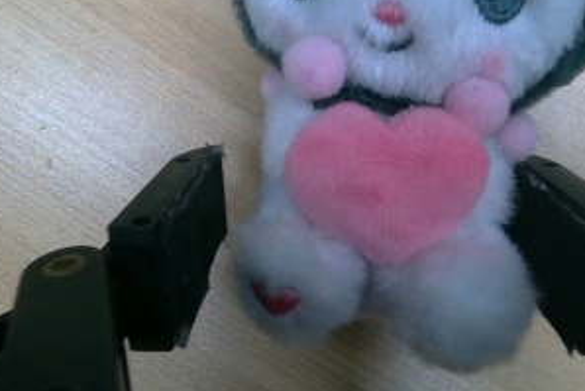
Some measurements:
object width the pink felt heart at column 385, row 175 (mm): 27
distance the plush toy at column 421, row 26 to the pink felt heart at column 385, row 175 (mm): 24
